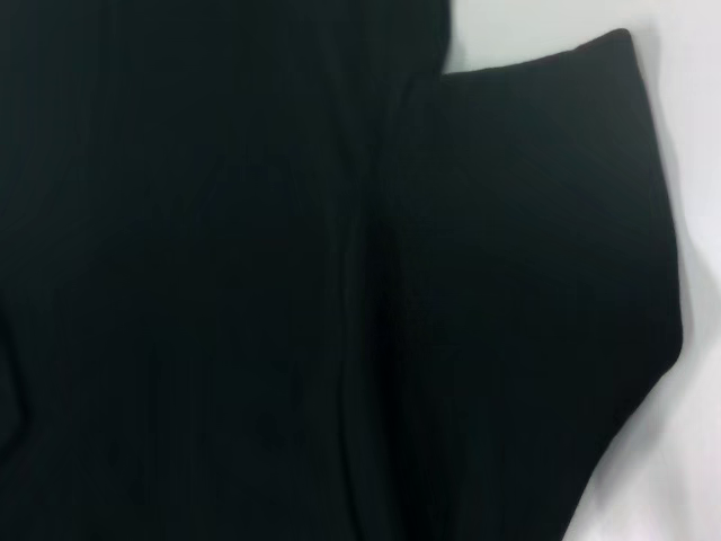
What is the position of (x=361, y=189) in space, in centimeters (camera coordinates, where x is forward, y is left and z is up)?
(29.2, 0.3, 3.6)

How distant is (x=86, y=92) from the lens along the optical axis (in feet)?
1.402

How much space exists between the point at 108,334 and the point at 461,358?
0.216 meters

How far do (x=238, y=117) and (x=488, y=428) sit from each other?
0.645ft

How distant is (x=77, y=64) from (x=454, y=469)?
1.160 ft

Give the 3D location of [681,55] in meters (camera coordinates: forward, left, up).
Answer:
(0.230, -0.105, 0.072)

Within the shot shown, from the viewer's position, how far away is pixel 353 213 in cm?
29.3

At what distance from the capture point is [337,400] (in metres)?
0.282

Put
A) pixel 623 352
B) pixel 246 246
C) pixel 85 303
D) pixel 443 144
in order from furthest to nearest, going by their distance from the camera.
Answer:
pixel 85 303 → pixel 246 246 → pixel 443 144 → pixel 623 352

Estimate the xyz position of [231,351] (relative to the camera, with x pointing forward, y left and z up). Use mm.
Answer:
(323, 64, -37)

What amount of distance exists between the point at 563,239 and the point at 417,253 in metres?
0.059

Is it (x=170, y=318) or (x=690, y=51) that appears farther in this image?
(x=170, y=318)

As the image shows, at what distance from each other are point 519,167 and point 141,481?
239mm

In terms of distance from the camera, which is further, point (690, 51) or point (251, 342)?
point (251, 342)

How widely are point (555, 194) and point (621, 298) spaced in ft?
0.144

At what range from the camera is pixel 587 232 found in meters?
0.237

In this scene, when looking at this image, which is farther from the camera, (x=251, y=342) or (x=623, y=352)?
(x=251, y=342)

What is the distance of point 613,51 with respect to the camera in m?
0.242

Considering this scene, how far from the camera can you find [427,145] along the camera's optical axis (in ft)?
0.909

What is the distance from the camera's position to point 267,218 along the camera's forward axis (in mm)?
321

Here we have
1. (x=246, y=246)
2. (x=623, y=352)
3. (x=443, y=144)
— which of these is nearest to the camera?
(x=623, y=352)

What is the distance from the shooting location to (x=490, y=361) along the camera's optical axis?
24.9cm

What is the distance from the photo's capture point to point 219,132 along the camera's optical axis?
34.8 centimetres
